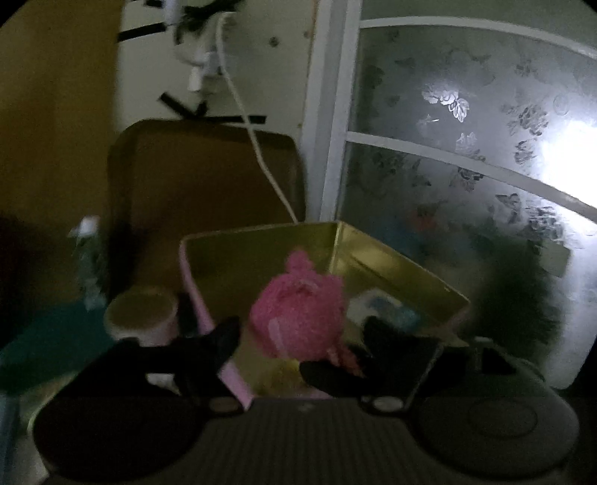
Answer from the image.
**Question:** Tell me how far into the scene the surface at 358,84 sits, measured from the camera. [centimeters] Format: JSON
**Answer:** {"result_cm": 49.7}

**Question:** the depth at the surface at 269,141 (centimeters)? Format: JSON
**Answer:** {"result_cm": 47.8}

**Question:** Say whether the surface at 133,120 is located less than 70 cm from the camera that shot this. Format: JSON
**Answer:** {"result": true}

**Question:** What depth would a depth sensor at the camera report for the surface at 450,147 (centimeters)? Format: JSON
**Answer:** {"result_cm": 40.4}

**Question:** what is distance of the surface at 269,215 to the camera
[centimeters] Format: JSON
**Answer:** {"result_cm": 52.4}

